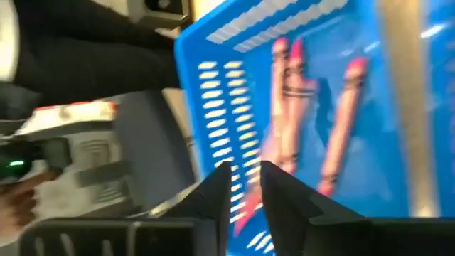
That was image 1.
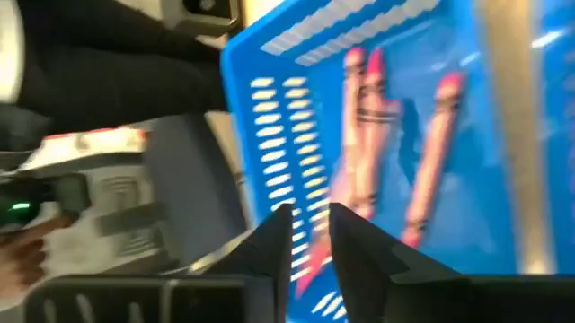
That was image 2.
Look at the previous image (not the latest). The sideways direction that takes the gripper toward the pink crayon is right.
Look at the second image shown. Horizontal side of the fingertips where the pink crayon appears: right
